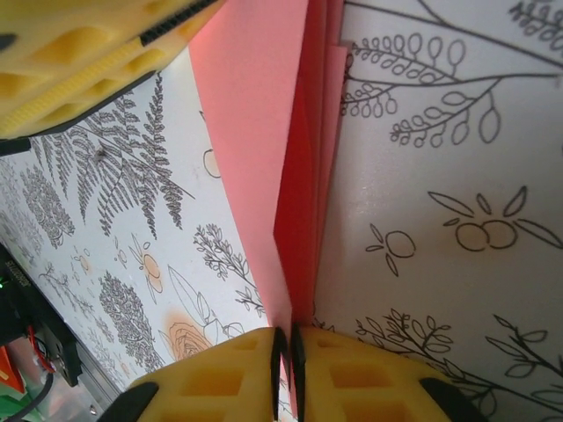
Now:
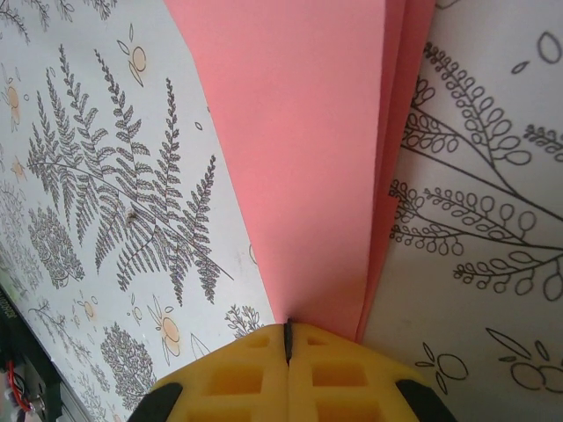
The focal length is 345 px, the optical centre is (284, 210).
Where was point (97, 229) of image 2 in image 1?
[76, 176]
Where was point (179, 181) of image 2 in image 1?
[134, 104]
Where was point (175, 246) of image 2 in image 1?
[141, 176]
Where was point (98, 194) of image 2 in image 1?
[70, 139]
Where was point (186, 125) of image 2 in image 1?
hidden
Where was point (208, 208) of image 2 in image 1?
[163, 126]
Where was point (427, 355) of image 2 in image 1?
[376, 237]
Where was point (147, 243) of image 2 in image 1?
[118, 180]
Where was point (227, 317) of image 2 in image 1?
[195, 241]
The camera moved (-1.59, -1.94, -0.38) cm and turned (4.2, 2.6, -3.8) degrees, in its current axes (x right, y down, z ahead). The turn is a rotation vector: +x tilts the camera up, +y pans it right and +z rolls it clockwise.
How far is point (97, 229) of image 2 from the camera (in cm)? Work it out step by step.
Match in image 1: (76, 176)
Lens distortion: small
Corrected for the turn = (76, 176) rotated by (-4.2, -2.6, 3.8) degrees = (57, 186)
Shift in y = 186 - 229 = -43 px
Pixels from centre = 186 - 210 = -24 px
Depth = (focal length * move down - pixels from centre * move ahead) / shift = (345 * (-1.94) - (-24) * (-0.38)) / (-43) = (-669.3 - 9.12) / (-43) = -678.42 / (-43) = 15.8 cm
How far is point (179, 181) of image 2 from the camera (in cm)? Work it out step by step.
Match in image 1: (134, 104)
Lens distortion: small
Corrected for the turn = (134, 104) rotated by (-4.2, -2.6, 3.8) degrees = (125, 119)
Shift in y = 119 - 181 = -62 px
Pixels from centre = 119 - 210 = -91 px
Depth = (focal length * move down - pixels from centre * move ahead) / shift = (345 * (-1.94) - (-91) * (-0.38)) / (-62) = (-669.3 - 34.58) / (-62) = -703.88 / (-62) = 11.4 cm
